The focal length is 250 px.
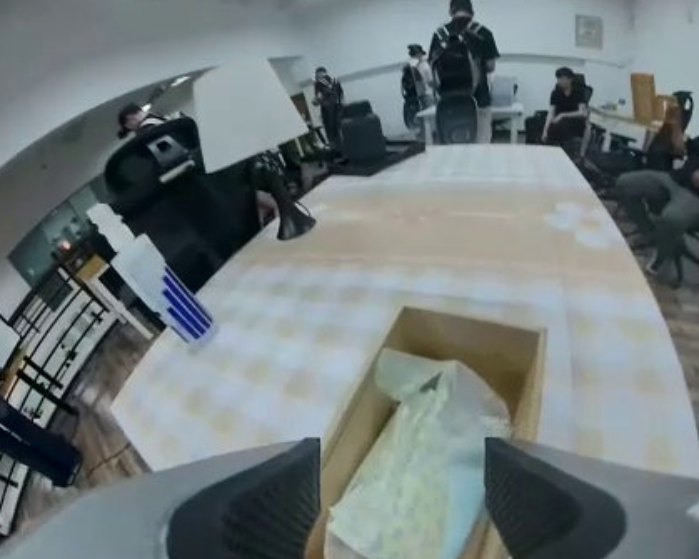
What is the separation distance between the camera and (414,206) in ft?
1.750

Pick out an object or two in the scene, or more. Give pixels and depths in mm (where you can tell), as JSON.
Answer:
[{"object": "pale green tissue pack", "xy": [442, 414], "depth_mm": 133}, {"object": "shallow wooden holder", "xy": [529, 382]}]

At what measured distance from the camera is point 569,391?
0.511 feet

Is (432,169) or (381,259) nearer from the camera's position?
(381,259)

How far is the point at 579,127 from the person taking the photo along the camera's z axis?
211.1 centimetres

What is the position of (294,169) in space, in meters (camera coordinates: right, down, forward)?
(-0.707, -1.364, 3.150)

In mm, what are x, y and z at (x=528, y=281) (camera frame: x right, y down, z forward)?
(226, -4, 273)

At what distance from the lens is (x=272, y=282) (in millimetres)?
458

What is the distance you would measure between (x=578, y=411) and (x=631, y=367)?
85 mm

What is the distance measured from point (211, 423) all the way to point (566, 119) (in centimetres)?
385.7

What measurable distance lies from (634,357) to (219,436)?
463 millimetres

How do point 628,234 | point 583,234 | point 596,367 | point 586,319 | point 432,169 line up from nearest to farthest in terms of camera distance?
point 596,367 < point 586,319 < point 583,234 < point 432,169 < point 628,234

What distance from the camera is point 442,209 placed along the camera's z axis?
488 millimetres

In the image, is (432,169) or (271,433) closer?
(271,433)

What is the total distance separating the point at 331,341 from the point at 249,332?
0.142 meters

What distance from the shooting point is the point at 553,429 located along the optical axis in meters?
0.139

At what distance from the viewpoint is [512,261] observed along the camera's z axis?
311 mm

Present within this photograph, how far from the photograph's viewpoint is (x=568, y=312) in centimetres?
21.6
